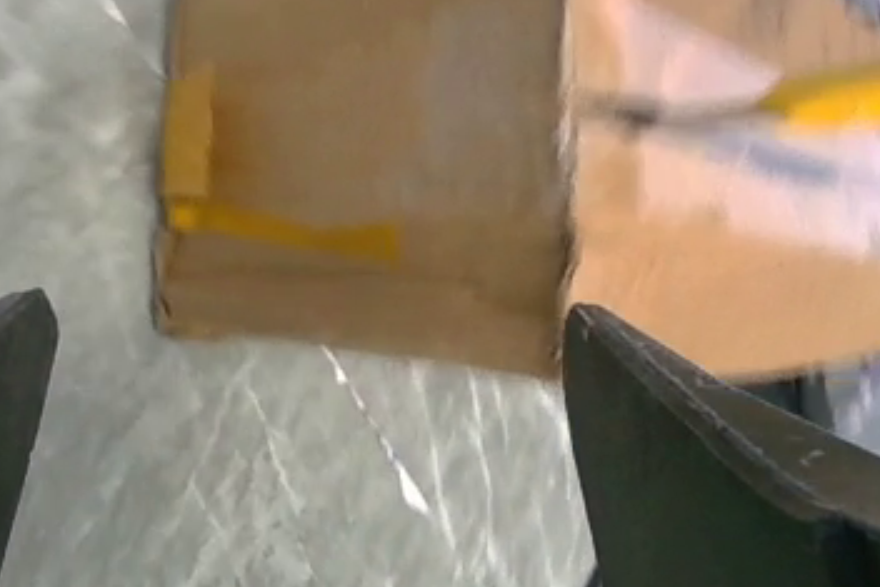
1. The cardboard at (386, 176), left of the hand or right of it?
right
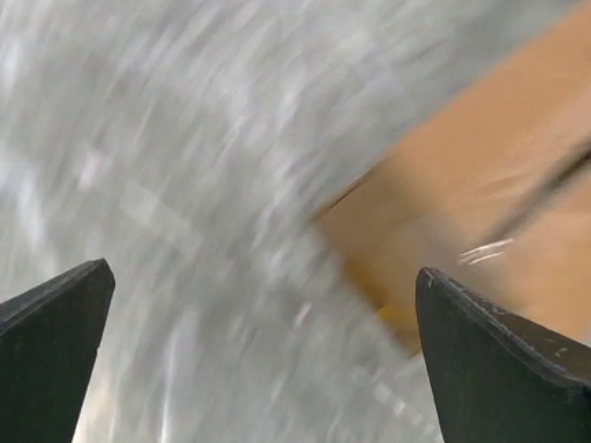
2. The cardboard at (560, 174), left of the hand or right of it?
right
